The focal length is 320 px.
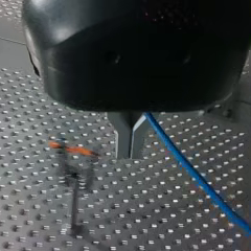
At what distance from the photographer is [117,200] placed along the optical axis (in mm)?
390

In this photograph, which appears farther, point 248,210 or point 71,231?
point 248,210

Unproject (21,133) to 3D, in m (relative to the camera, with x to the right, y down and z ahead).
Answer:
(-0.143, 0.011, 0.430)

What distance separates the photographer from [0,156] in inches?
15.91

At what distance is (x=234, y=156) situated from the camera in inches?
18.05

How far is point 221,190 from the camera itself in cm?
42.1

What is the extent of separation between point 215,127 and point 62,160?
301 mm

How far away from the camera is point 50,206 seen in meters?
0.37

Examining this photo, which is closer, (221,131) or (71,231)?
(71,231)

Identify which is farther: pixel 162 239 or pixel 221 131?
pixel 221 131

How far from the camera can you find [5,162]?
0.40 m

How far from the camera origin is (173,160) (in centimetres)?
43.9

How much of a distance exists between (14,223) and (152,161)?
0.19 m

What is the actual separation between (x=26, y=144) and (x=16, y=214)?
3.89 inches

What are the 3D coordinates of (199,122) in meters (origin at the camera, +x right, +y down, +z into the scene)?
(0.111, -0.004, 0.488)

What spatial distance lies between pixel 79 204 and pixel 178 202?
0.403ft

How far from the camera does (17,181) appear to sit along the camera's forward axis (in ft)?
1.26
